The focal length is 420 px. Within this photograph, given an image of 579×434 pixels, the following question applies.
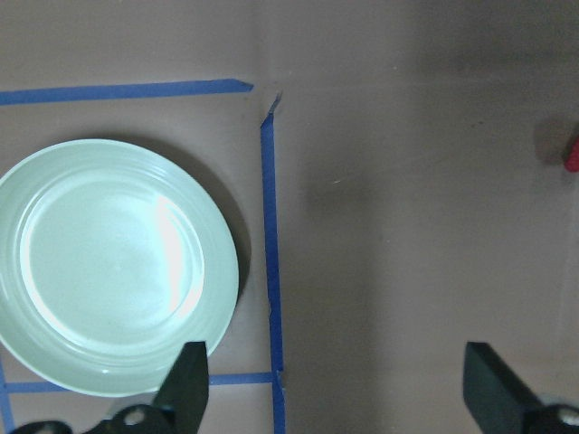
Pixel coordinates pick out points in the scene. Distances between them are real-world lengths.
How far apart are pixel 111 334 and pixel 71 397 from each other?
80mm

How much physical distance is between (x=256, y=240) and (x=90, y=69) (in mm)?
175

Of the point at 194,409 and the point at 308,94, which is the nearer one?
the point at 194,409

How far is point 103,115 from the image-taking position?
1.032 ft

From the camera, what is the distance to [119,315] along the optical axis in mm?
344

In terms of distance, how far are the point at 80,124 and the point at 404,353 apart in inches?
12.50

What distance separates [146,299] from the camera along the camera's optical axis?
0.341 meters

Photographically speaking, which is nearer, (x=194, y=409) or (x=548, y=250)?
(x=194, y=409)

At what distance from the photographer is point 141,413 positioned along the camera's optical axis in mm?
97

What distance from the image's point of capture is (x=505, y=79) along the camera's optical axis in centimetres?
31.0

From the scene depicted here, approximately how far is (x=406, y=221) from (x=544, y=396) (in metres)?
0.207

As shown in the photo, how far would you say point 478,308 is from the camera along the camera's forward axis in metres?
0.352

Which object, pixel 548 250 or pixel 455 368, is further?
pixel 455 368

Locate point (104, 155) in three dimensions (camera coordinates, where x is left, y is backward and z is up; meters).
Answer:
(0.139, -0.305, 0.045)

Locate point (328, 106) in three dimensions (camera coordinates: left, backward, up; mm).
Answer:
(-23, -314, 82)

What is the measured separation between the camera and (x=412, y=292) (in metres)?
0.348

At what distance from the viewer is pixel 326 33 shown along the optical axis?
0.302 meters

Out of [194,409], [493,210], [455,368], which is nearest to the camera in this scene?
[194,409]

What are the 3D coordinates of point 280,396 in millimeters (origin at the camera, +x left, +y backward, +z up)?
(14, -369, -157)

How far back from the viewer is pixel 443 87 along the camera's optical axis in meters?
0.311

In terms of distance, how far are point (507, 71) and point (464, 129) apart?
5.0 cm

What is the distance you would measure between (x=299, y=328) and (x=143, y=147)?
18.9 centimetres

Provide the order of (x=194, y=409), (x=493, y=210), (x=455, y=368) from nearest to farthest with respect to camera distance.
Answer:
(x=194, y=409), (x=493, y=210), (x=455, y=368)
